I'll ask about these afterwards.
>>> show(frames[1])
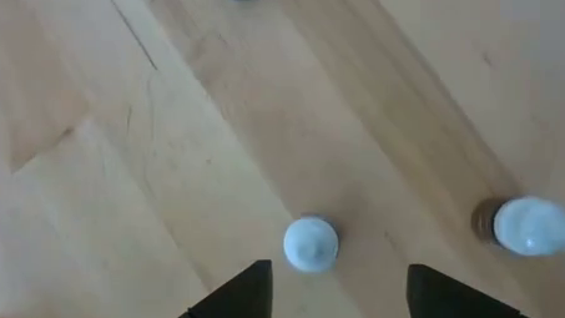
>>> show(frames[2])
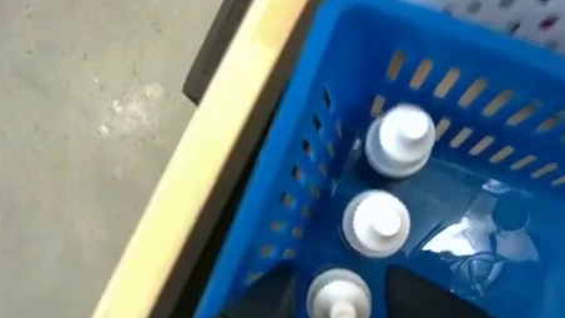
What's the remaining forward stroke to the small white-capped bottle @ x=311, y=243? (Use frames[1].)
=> 0.5 inches
